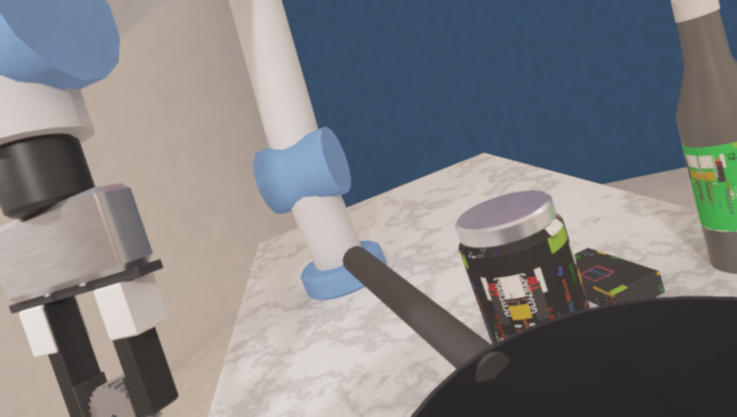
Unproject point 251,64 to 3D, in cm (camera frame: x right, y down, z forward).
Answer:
(-16.2, -19.9, 73.6)

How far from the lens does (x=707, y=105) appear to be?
0.41m

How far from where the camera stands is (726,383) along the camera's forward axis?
0.25 meters

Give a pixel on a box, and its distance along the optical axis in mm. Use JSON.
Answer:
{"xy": [616, 278], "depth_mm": 470}

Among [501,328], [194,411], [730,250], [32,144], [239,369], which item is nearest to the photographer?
[32,144]

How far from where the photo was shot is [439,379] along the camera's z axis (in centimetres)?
46.4

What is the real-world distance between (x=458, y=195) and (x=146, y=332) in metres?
0.75

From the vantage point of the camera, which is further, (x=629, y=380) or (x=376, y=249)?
(x=376, y=249)

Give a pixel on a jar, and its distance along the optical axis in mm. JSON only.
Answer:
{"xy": [519, 262], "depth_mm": 364}

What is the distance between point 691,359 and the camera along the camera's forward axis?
25.7cm

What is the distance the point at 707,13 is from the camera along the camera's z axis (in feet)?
1.32

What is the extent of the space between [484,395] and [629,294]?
9.78 inches

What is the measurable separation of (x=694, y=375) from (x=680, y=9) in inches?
11.51

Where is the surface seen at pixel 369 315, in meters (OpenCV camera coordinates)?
(0.002, 0.129, 0.639)

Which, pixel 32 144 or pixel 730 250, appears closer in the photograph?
pixel 32 144

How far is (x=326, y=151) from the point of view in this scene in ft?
2.30

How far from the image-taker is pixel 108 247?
29.8 cm

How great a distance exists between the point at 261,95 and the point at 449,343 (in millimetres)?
535

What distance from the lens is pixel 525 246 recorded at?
0.36 metres
